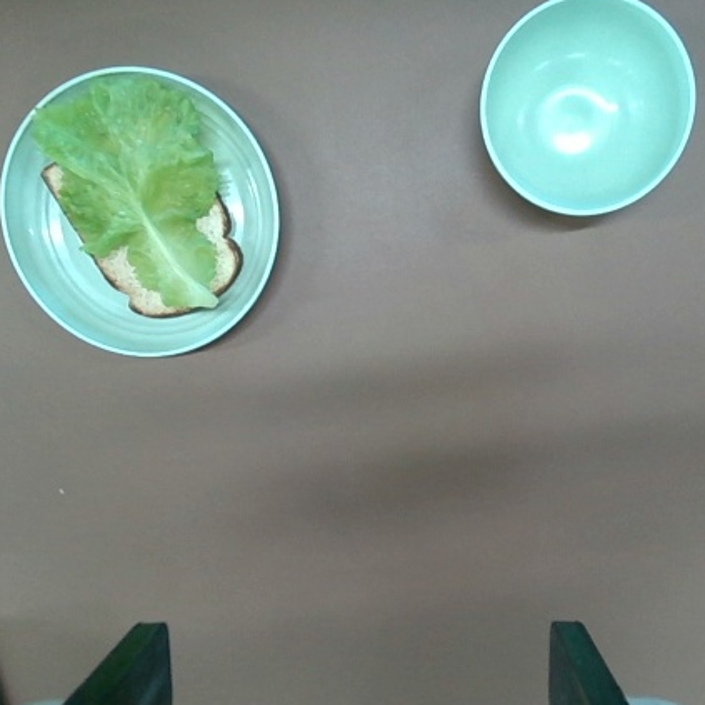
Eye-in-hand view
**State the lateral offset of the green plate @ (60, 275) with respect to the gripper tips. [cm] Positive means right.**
-24.2

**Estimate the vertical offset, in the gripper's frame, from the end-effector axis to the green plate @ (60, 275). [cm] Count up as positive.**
12.1

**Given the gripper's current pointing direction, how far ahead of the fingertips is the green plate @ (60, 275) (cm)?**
32.1

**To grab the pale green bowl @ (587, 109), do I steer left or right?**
right

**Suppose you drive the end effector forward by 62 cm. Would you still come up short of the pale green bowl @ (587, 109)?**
No.

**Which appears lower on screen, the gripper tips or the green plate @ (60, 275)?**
The gripper tips.

